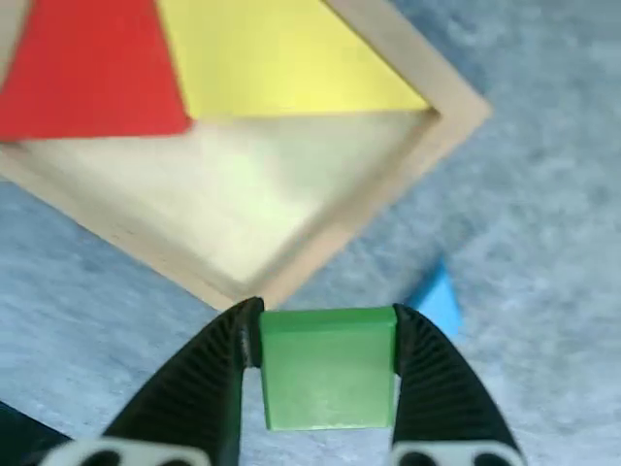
From the viewpoint of someone facing the lens, which side is the red triangle seen at 91,73 on when compared to the yellow triangle seen at 250,57, right or left? Answer: right
Tapping the red triangle seen at 91,73 on its right edge sends it which way, away from the centre or toward the centre of the image? Answer: away from the centre
